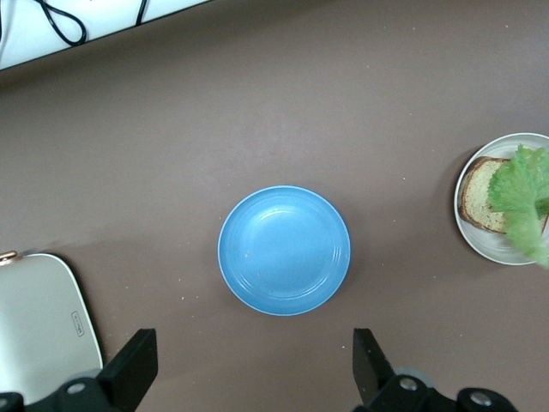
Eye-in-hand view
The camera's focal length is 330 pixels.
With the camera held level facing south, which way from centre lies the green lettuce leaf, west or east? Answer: West
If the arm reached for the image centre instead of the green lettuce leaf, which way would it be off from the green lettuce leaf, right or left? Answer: Left
